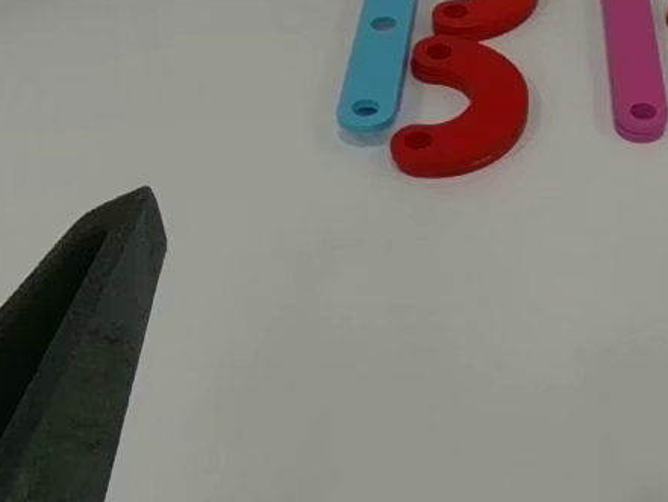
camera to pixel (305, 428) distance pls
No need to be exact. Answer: 0.26 m.
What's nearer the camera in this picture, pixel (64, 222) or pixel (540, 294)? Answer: Pixel (540, 294).
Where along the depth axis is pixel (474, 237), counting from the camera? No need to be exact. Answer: 0.30 m.
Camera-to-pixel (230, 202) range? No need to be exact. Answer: 0.32 m.
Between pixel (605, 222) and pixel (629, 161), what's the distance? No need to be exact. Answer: 0.03 m.
